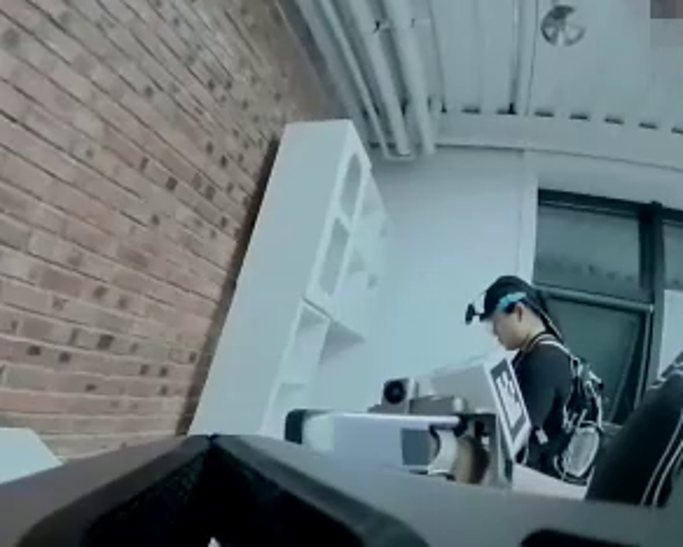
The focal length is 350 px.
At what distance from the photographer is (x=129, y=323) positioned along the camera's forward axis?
31.82 inches

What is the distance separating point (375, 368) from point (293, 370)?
0.997 metres

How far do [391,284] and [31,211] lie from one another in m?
1.942

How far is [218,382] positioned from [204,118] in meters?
0.844

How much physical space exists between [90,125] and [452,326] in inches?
79.41

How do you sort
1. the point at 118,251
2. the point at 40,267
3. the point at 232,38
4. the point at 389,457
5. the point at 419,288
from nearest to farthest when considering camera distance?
the point at 389,457
the point at 40,267
the point at 118,251
the point at 232,38
the point at 419,288

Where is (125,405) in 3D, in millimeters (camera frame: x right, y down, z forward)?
(-583, 390, 829)

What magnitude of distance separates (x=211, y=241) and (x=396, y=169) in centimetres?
174.1

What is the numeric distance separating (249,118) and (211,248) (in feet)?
1.655

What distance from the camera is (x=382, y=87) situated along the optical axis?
182.3 centimetres

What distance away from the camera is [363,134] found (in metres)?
2.349

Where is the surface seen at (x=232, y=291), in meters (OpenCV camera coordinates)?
(-0.393, 0.067, 1.252)

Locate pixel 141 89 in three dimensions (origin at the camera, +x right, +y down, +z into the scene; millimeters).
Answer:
(-473, -473, 716)

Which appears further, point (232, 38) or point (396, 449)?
point (232, 38)

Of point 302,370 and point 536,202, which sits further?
point 536,202

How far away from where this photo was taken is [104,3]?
0.556 meters

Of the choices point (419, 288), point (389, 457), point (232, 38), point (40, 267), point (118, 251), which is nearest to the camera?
point (389, 457)

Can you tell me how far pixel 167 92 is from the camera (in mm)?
799

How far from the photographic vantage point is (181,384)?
105.1cm

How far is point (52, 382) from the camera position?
0.604 m

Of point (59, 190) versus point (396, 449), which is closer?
point (396, 449)

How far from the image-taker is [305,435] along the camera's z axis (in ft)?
0.520

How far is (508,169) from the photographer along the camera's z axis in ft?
7.928
